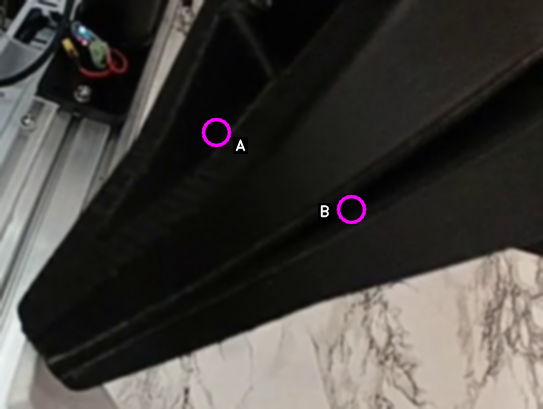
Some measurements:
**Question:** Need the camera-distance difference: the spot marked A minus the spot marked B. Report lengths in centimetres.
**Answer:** Along the optical axis, the spot marked A is offset behind the spot marked B by 2.3 cm.

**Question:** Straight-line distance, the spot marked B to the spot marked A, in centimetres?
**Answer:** Going straight from the spot marked B to the spot marked A covers 3.1 cm.

